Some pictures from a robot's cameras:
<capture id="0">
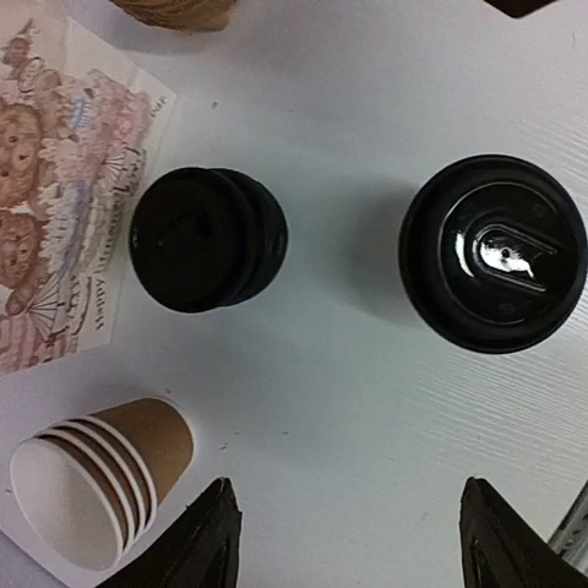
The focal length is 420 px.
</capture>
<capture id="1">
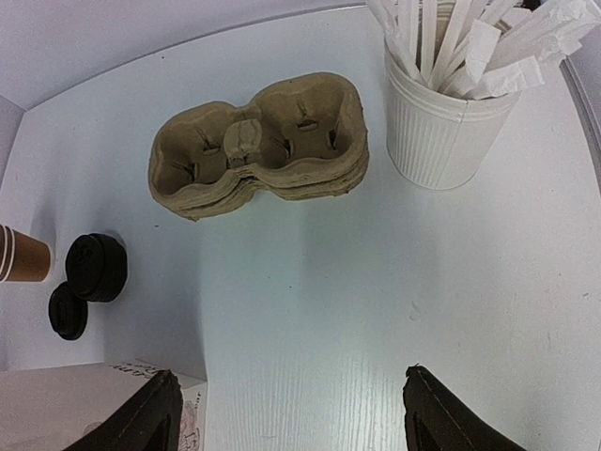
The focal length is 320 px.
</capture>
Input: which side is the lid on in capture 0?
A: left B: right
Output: B: right
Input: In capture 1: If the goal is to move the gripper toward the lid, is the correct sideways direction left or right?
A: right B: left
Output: B: left
